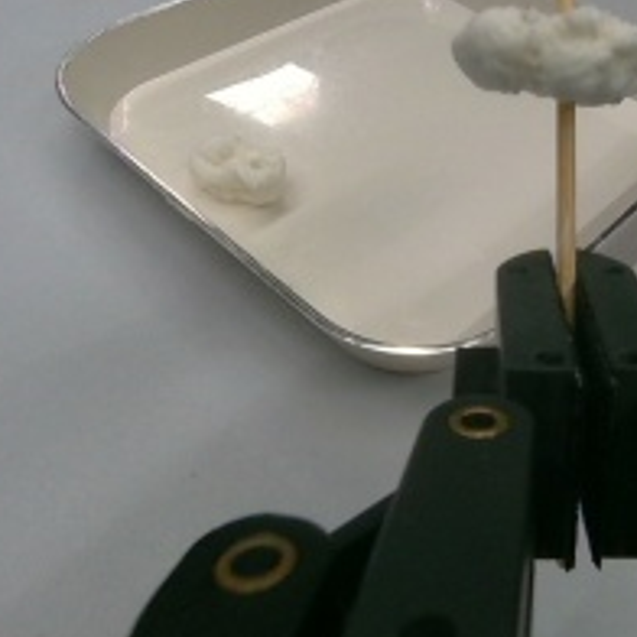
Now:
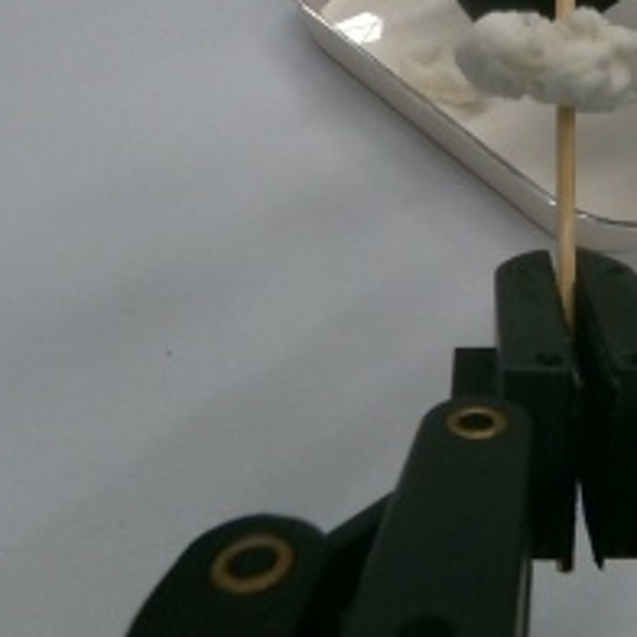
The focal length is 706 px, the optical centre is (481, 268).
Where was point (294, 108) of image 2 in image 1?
[65, 225]
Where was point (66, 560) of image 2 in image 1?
out of view
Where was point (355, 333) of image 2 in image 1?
[88, 513]
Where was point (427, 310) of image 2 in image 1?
[186, 472]
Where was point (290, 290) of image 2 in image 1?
[14, 464]
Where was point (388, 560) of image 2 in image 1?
on the gripper
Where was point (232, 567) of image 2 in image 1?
on the gripper
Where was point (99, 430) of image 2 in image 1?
out of view
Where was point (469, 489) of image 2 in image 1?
on the gripper
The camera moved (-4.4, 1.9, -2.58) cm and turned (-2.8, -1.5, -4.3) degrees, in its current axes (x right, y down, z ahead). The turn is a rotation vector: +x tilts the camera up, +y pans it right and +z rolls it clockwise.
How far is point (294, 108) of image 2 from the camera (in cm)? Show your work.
Same point in image 1: (65, 225)
Lens distortion: small
Corrected for the turn = (65, 225) rotated by (2.8, 1.5, 4.3) degrees = (93, 161)
Shift in x = 93 - 294 = -201 px
Pixels from centre = 93 - 481 = -388 px
Depth = (focal length × move right - pixels from centre × move ahead) / shift = (706 × (-4.4) - (-388) × (-2.58)) / (-201) = (-3106.4 - 1001.04) / (-201) = -4107.44 / (-201) = 20.4 cm
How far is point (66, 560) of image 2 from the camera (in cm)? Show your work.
Same point in image 1: out of view, so can't triangulate
Depth ≈ 12.2 cm
